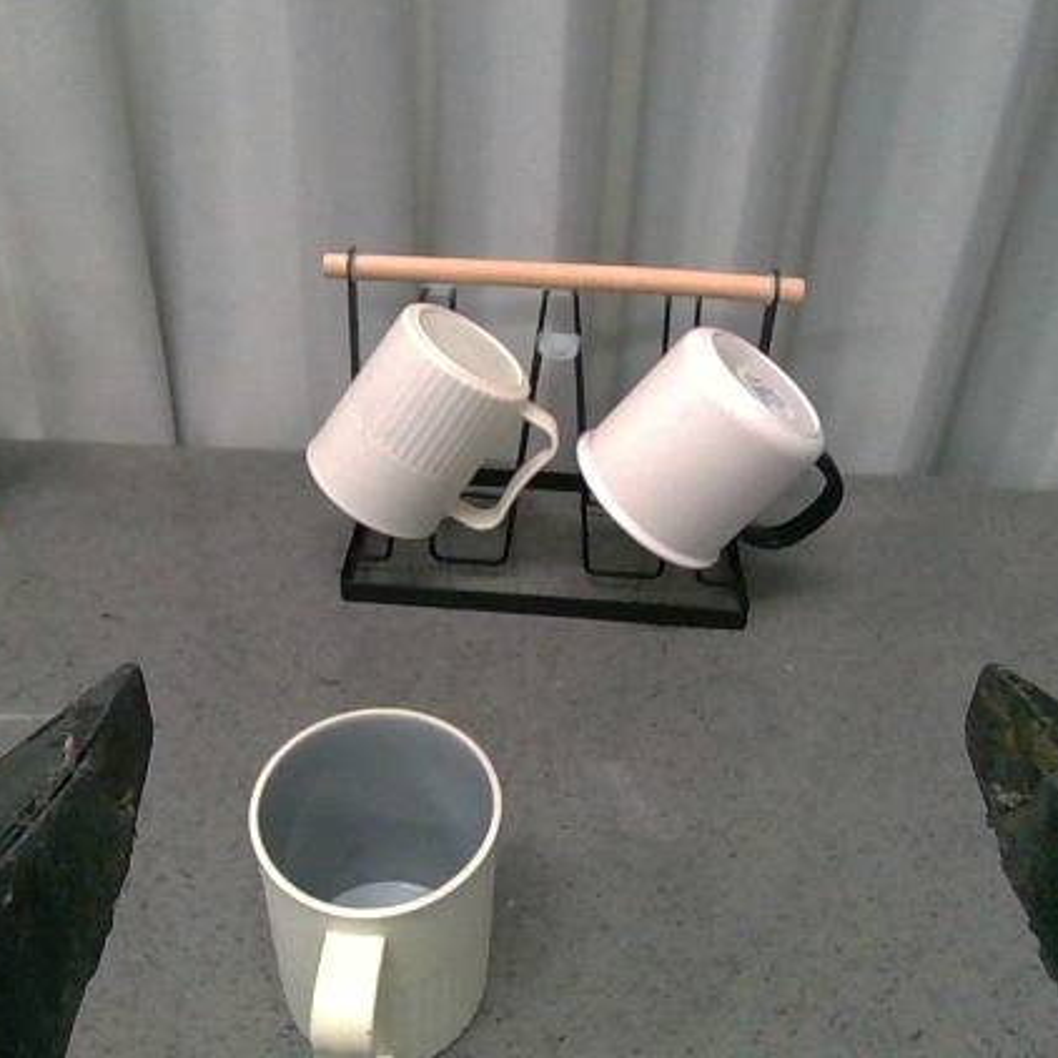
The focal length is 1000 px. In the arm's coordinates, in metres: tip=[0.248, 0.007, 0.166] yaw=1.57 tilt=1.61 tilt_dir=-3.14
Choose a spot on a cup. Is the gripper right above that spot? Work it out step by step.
Cup: at (374, 813)
Where the gripper would land: below the picture
Error right in the picture ~ -0.045 m
Error up in the picture ~ 0.197 m
Picture right, in the arm's axes = (cos(yaw), sin(yaw)) = (cos(1.57), sin(1.57)) = (0.001, 1.000)
Picture up, in the arm's axes = (-sin(yaw), cos(yaw)) = (-1.000, 0.001)
Move = error right * picture right + error up * picture up = -0.045 * (0.001, 1.000) + 0.197 * (-1.000, 0.001) = (-0.197, -0.045) m
Goal = tip + move = (0.248, 0.007) + (-0.197, -0.045) = (0.051, -0.038) m
Length of the move = sqrt((-0.197)**2 + (-0.045)**2) = 0.202 m
Lined up (within 0.02 m)? 0.202 >= 0.02, so no
